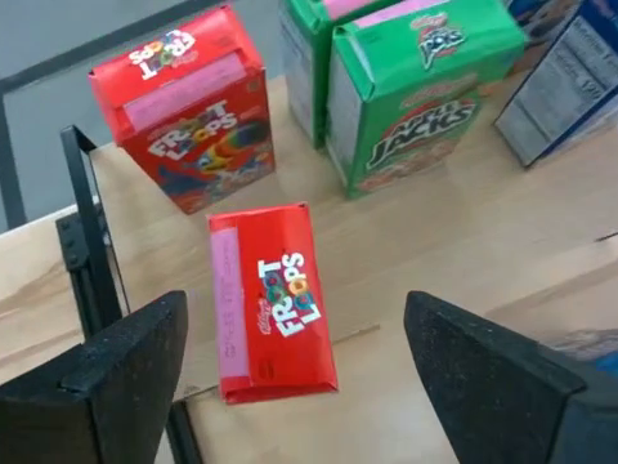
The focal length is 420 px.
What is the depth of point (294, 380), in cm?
14.3
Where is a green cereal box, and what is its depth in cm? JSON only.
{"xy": [424, 57], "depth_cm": 17.1}
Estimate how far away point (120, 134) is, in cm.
18.2
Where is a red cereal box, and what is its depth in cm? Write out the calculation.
Position in the image: (272, 321)
Edge pixels: (256, 208), (280, 398)
Apparent size = √((280 - 256)² + (398 - 208)²) = 192 px
Physical size ≈ 7.0 cm
Depth = focal length × physical size / apparent size = 420 × 7.0 / 192 = 15.3 cm
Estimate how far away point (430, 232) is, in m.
0.273
